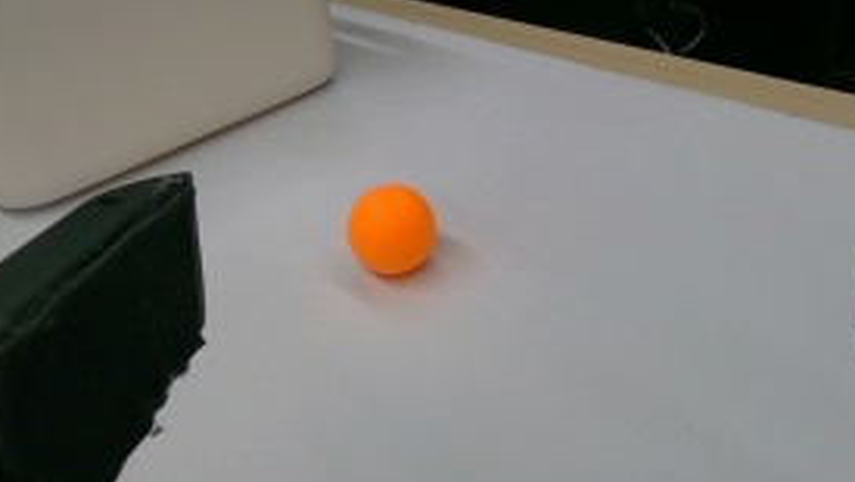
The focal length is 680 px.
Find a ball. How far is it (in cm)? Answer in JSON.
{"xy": [390, 228], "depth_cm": 28.8}
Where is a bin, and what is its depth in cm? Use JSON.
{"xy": [97, 20], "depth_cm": 36.4}
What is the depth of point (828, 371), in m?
0.23
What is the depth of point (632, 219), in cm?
31.4
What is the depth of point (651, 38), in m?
1.52
